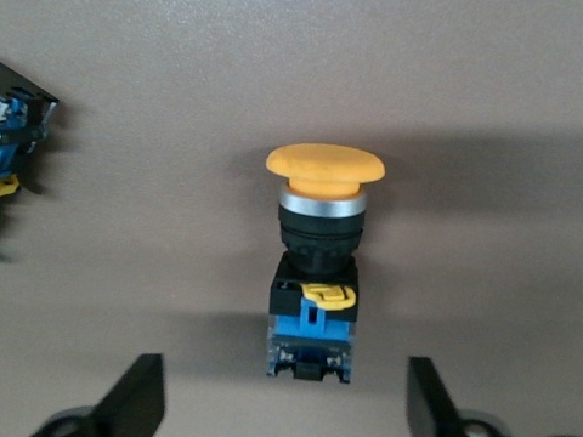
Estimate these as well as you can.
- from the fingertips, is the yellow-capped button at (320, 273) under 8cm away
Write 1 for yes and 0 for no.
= 1
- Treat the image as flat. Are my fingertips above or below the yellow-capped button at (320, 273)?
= below
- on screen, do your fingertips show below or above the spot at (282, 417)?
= above
